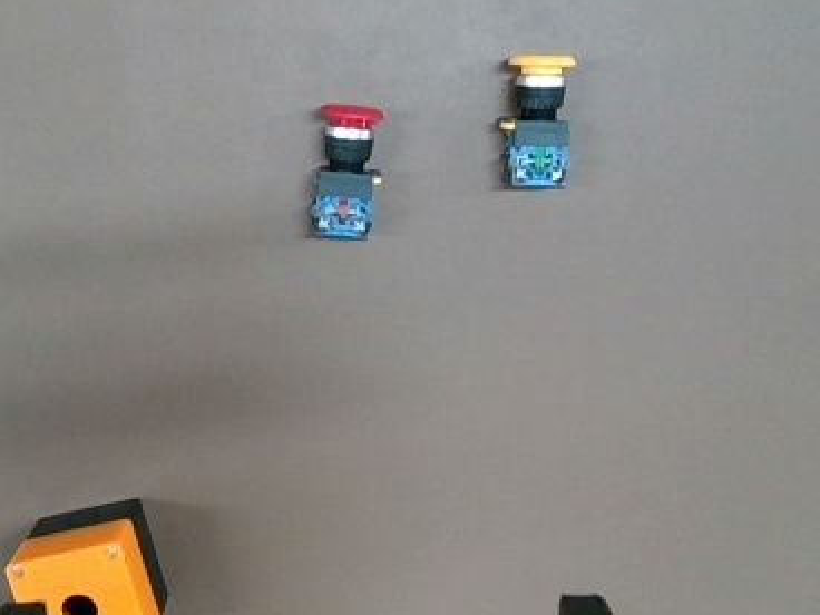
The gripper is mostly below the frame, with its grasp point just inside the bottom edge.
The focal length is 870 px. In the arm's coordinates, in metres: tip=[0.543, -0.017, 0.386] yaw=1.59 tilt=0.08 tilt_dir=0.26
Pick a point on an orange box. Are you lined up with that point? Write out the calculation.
Orange box: at (85, 562)
Spot straight below the gripper: (326, 276)
Offset right in the picture ≈ -0.146 m
Offset up in the picture ≈ -0.161 m
Picture right, in the arm's axes = (cos(yaw), sin(yaw)) = (cos(1.59), sin(1.59)) = (-0.019, 1.000)
Picture up, in the arm's axes = (-sin(yaw), cos(yaw)) = (-1.000, -0.019)
Move = offset right × picture right + offset up × picture up = -0.146 × (-0.019, 1.000) + (-0.161) × (-1.000, -0.019) = (0.164, -0.143) m
Goal = tip + move = (0.543, -0.017) + (0.164, -0.143) = (0.707, -0.160) m
Length of the move = √(0.164² + (-0.143)²) = 0.218 m
Lined up (within 0.02 m)? 0.218 ≥ 0.02, so no
